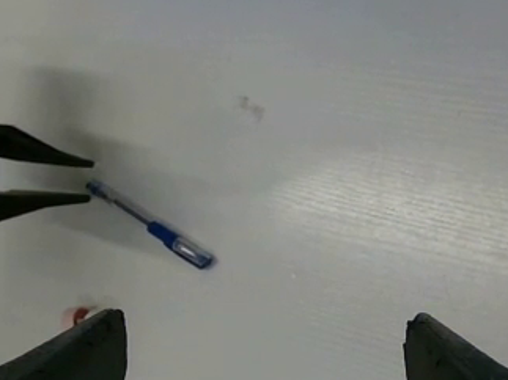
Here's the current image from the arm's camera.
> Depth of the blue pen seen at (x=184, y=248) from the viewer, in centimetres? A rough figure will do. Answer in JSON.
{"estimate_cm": 46}
